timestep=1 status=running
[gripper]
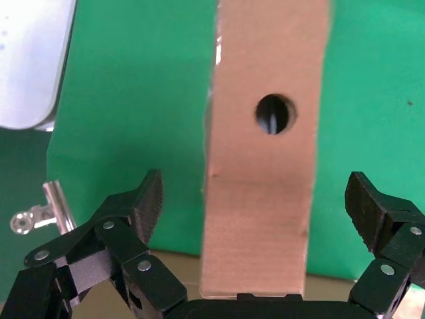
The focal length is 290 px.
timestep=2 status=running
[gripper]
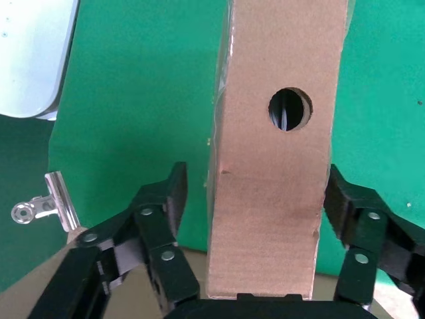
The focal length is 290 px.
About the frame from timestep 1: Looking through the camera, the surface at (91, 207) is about 39.4cm away.
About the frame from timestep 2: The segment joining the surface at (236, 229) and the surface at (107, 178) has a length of 29.9cm.
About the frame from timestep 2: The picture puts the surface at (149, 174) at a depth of 38.4cm.
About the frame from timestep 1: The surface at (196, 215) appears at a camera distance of 38.6cm.
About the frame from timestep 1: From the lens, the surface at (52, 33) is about 40.3cm away.
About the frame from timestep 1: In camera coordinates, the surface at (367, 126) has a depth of 37.1cm.
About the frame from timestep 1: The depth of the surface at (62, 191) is 39.1cm.
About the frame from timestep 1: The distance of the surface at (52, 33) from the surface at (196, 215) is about 30.7cm.
